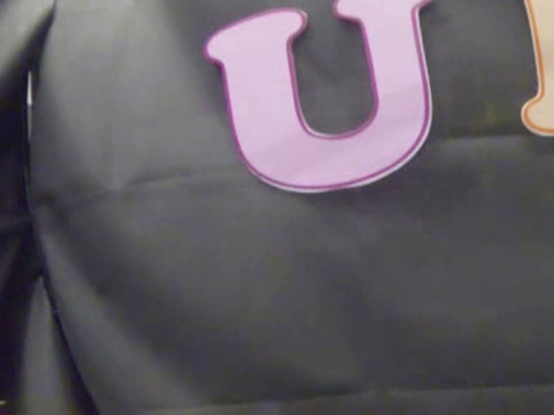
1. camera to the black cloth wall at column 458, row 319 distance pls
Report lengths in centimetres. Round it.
Around 47 centimetres
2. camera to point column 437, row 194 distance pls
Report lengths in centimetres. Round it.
Around 48 centimetres
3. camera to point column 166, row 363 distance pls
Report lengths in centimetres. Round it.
Around 59 centimetres
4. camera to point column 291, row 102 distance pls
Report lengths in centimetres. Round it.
Around 54 centimetres
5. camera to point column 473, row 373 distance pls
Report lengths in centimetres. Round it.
Around 47 centimetres
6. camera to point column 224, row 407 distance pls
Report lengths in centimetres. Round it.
Around 57 centimetres
